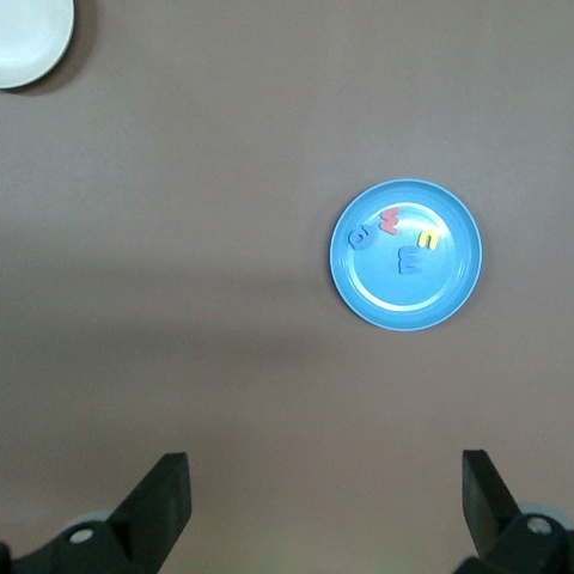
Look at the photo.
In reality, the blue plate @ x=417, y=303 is 19.9 cm wide.
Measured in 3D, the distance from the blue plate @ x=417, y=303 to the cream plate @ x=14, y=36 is 60.5 cm.
